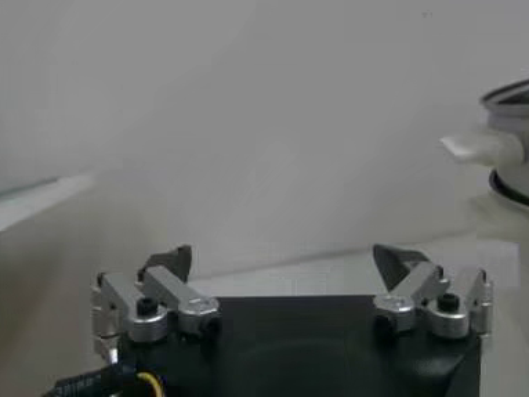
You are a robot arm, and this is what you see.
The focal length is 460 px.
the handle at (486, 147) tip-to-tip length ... 2.1 inches
